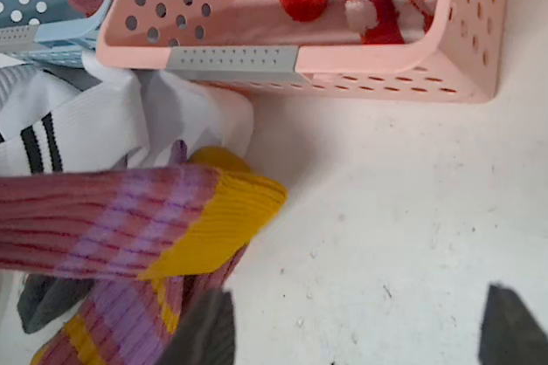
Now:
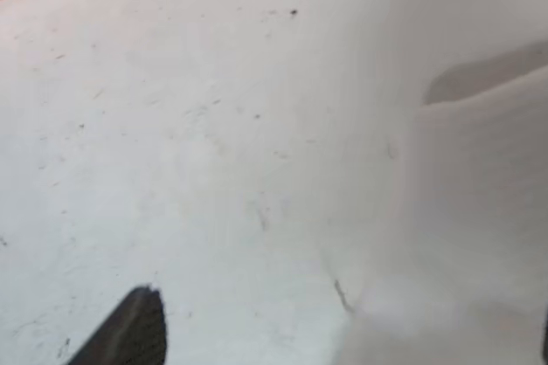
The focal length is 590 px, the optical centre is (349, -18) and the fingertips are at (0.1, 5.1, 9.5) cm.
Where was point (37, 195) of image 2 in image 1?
[424, 268]
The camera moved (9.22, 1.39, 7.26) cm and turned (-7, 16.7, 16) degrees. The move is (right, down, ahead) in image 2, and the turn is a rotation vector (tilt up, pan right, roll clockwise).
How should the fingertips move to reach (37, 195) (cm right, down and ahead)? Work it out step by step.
In image 1: (424, 268)
Lens distortion: small
Without the rotation = (424, 268) rotated by (7, -16.7, -16) degrees = (316, 175)
Parallax in x = 316 - 37 = 279 px
Pixels from centre = 316 - 349 = -33 px
Depth = (focal length * move right - pixels from centre * move ahead) / parallax = (590 * 9.22 - (-33) * 7.26) / 279 = (5439.8 - (-239.58)) / 279 = 5679.38 / 279 = 20.4 cm
Right of the camera ~ -10.9 cm
Down from the camera ~ 6.9 cm
Offset = (right, down, depth) - fingertips = (-10.9, 6.9, 20.4) - (0.1, 5.1, 9.5) = (-11.0, 1.8, 10.9) cm
Would the fingertips close on that exact spot? no
